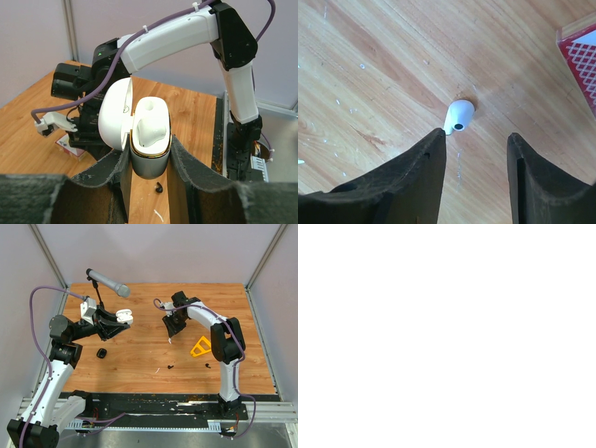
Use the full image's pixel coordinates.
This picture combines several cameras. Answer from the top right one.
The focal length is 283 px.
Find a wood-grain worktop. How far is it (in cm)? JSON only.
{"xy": [342, 44], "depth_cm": 17.6}
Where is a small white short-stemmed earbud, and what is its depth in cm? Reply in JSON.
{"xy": [460, 114], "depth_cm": 16.6}
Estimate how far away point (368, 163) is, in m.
0.226
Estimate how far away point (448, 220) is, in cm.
23.8
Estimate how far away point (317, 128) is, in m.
0.219
